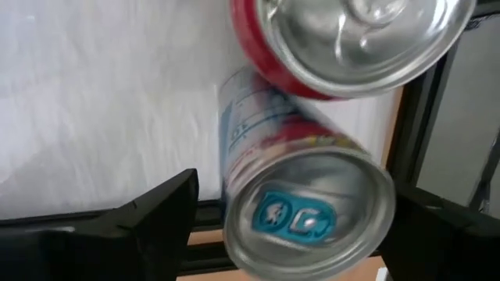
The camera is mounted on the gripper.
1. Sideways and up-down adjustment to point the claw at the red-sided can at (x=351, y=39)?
1.6 centimetres right, 5.7 centimetres up
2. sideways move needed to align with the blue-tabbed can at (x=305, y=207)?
0.6 centimetres right
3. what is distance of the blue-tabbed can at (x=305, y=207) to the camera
roughly 7.6 centimetres
